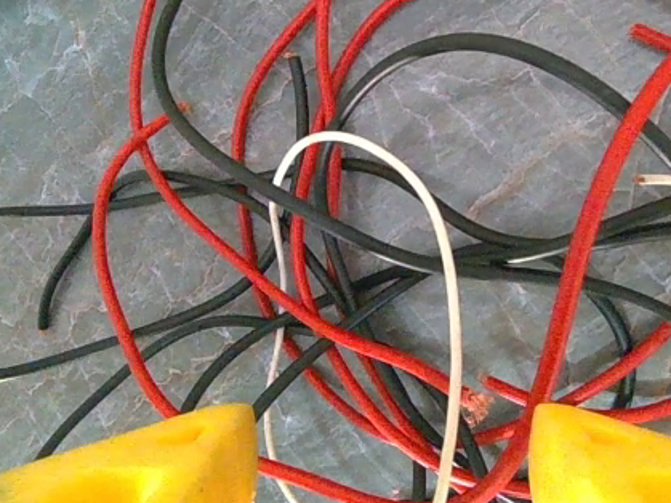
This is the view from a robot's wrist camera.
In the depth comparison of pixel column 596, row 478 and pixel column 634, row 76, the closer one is pixel column 596, row 478.
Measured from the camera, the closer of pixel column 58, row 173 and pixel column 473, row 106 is pixel column 473, row 106.
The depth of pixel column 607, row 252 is 14 centimetres.
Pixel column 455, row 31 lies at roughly 15 centimetres from the camera.
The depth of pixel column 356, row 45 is 16 centimetres.
